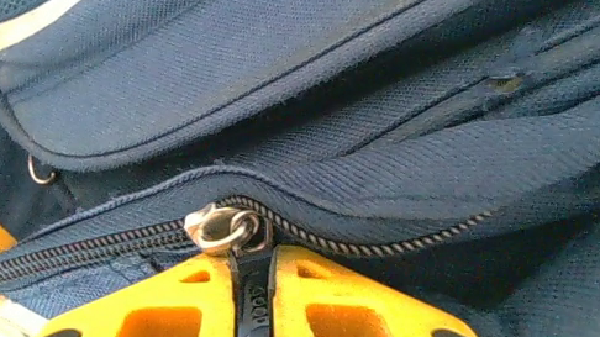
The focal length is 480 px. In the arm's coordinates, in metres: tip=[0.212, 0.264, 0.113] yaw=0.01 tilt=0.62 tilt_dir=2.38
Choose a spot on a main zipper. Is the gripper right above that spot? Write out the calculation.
Main zipper: pixel (225, 227)
Going straight down, the gripper lands at: (264, 283)
Error right in the picture ≈ -0.004 m
Error up in the picture ≈ 0.012 m
Picture right, in the arm's axes = (cos(yaw), sin(yaw)) = (cos(0.01), sin(0.01)) = (1.000, 0.010)
Picture up, in the arm's axes = (-sin(yaw), cos(yaw)) = (-0.010, 1.000)
Move = error right × picture right + error up × picture up = -0.004 × (1.000, 0.010) + 0.012 × (-0.010, 1.000) = (-0.004, 0.012) m
New position = tip + move = (0.212, 0.264) + (-0.004, 0.012) = (0.208, 0.276) m
Distance to move = √((-0.004)² + 0.012²) = 0.013 m
Lined up (within 0.02 m)? 0.013 < 0.02, so yes
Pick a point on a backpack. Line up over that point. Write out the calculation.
Backpack: pixel (357, 26)
Going straight down, the gripper lands at: (264, 283)
Error right in the picture ≈ 0.015 m
Error up in the picture ≈ 0.049 m
Picture right, in the arm's axes = (cos(yaw), sin(yaw)) = (cos(0.01), sin(0.01)) = (1.000, 0.010)
Picture up, in the arm's axes = (-sin(yaw), cos(yaw)) = (-0.010, 1.000)
Move = error right × picture right + error up × picture up = 0.015 × (1.000, 0.010) + 0.049 × (-0.010, 1.000) = (0.015, 0.049) m
New position = tip + move = (0.212, 0.264) + (0.015, 0.049) = (0.227, 0.313) m
Distance to move = √(0.015² + 0.049²) = 0.051 m
Lined up before moving (within 0.02 m)? 0.051 ≥ 0.02, so no
